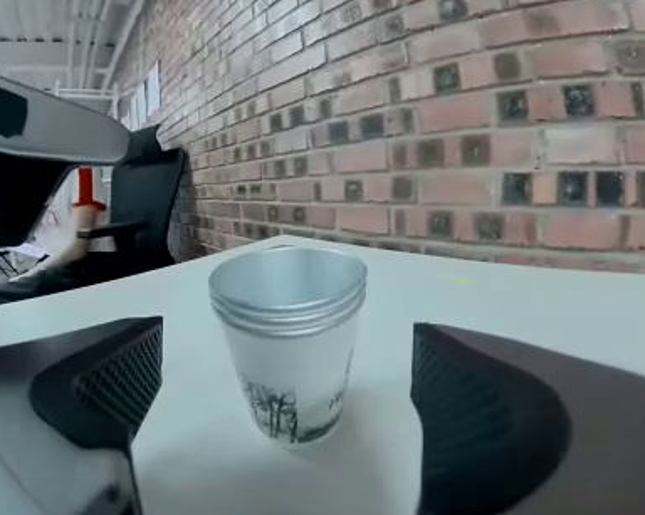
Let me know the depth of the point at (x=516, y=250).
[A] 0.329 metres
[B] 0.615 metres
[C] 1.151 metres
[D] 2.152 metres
[A] 0.329 metres
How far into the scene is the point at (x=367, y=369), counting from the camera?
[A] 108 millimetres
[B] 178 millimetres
[B] 178 millimetres
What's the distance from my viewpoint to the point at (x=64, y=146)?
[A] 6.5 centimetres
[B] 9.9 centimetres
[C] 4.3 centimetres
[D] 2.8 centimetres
[A] 6.5 centimetres
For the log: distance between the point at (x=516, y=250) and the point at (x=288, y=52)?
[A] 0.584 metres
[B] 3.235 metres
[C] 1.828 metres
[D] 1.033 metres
[A] 0.584 metres
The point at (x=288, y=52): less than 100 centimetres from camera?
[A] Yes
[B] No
[A] Yes
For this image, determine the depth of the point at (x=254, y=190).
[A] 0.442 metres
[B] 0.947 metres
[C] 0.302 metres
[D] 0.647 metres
[D] 0.647 metres
